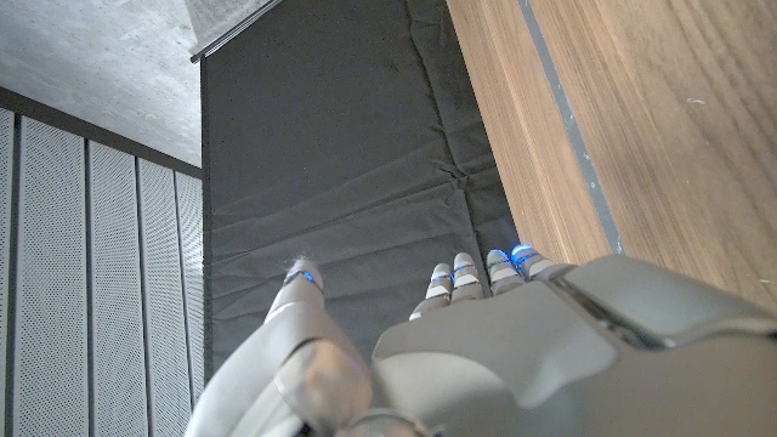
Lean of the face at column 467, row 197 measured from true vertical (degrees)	9°
